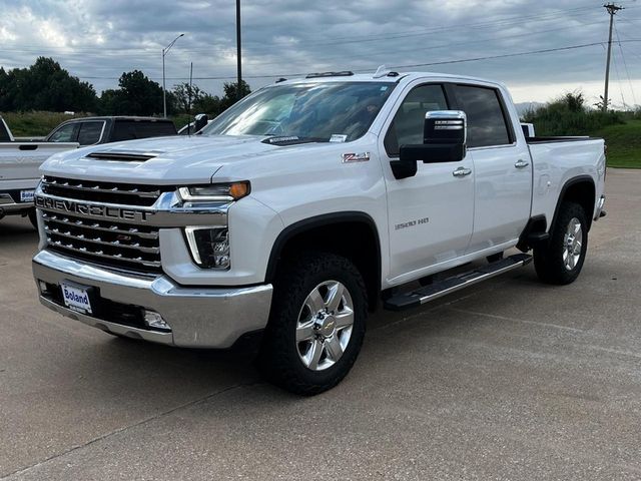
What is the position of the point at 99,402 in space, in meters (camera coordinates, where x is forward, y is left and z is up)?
(4.02, 1.35, -0.99)

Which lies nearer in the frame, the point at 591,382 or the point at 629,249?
the point at 591,382

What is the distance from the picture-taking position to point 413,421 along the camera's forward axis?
12.2 feet

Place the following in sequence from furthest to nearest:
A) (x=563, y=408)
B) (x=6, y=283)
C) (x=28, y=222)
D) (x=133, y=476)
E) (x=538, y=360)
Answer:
(x=28, y=222) > (x=6, y=283) > (x=538, y=360) > (x=563, y=408) > (x=133, y=476)

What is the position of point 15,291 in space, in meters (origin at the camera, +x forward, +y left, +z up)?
(6.77, 3.13, -0.52)

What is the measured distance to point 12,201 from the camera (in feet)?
30.0

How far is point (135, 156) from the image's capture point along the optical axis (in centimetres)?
385

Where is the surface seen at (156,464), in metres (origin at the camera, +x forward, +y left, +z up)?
(3.25, 0.81, -1.10)

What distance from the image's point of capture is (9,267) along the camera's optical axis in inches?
314

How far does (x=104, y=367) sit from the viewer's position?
462cm

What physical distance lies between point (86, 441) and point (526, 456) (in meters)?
2.28

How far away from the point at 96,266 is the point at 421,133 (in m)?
2.51

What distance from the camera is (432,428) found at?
11.9ft

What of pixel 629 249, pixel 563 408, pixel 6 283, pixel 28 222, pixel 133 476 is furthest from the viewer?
pixel 28 222

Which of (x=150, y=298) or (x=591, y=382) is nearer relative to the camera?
(x=150, y=298)

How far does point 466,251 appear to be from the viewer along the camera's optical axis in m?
5.35

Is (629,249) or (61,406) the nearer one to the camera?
(61,406)

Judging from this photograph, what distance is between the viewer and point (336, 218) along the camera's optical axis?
4016 millimetres

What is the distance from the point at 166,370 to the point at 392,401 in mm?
1595

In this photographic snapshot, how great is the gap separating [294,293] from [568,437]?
5.48 ft

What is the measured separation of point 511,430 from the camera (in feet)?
11.8

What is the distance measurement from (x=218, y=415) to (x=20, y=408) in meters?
1.20

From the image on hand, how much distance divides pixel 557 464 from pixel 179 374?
2.46 meters
